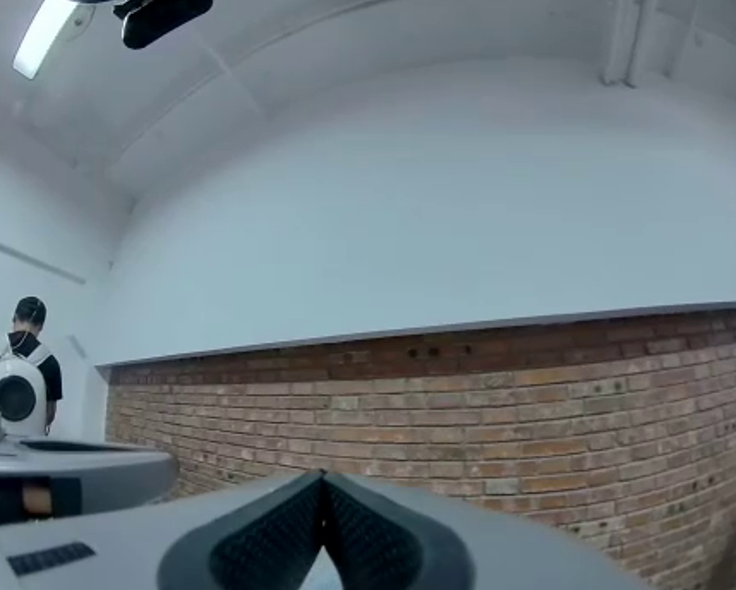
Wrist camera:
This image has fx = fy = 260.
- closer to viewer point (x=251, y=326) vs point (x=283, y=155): point (x=251, y=326)
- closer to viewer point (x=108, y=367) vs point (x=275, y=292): point (x=275, y=292)
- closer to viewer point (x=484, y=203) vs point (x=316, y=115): point (x=484, y=203)
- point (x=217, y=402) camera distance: 1.015 m
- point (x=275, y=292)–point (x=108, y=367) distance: 1.644 m
